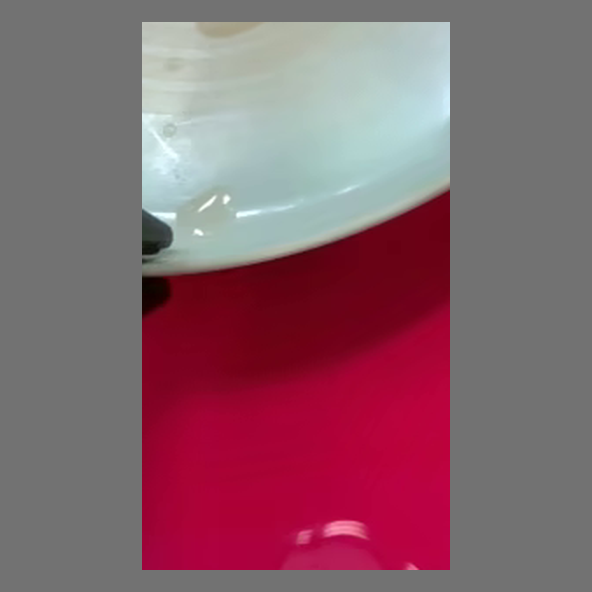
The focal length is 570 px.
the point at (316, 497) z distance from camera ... 100 mm
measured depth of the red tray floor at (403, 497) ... 96 mm
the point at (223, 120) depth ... 96 mm
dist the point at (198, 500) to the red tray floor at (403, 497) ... 36 mm
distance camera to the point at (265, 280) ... 107 mm
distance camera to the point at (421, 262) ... 101 mm
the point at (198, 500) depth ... 105 mm
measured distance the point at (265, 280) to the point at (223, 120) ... 30 mm
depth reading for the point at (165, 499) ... 107 mm
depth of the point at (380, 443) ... 98 mm
